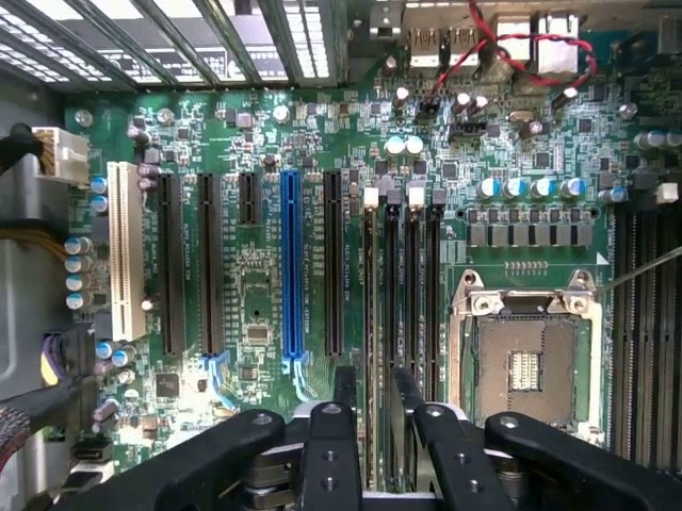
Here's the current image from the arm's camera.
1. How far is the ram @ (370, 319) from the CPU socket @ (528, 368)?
83 mm.
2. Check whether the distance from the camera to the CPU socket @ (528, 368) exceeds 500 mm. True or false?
False.
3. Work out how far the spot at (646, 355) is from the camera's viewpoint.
205 mm.
